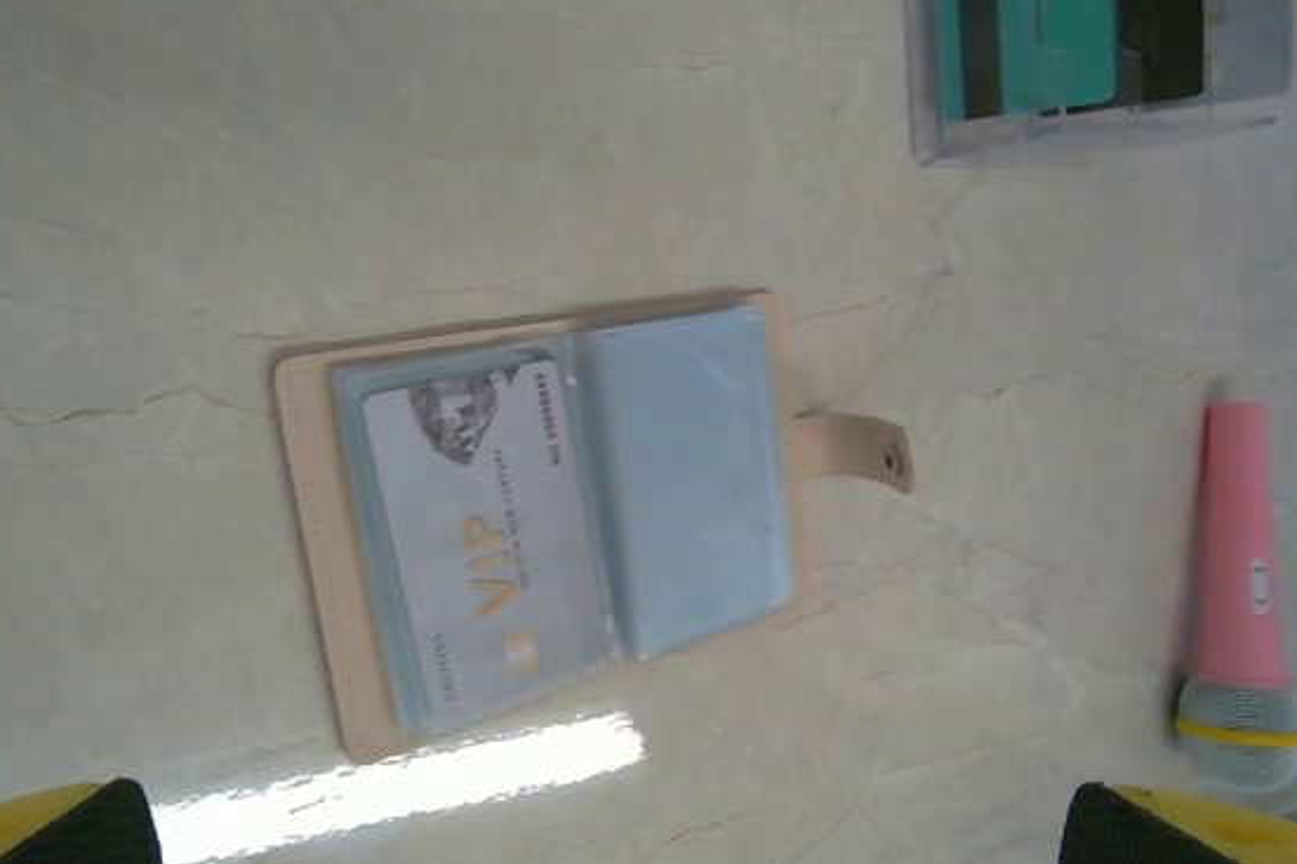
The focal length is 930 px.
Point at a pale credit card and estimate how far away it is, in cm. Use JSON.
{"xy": [476, 464], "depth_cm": 24.1}
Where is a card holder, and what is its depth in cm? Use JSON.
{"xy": [434, 493], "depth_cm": 23.5}
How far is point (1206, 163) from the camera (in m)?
0.42
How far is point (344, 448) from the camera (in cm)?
22.6
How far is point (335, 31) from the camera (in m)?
0.22
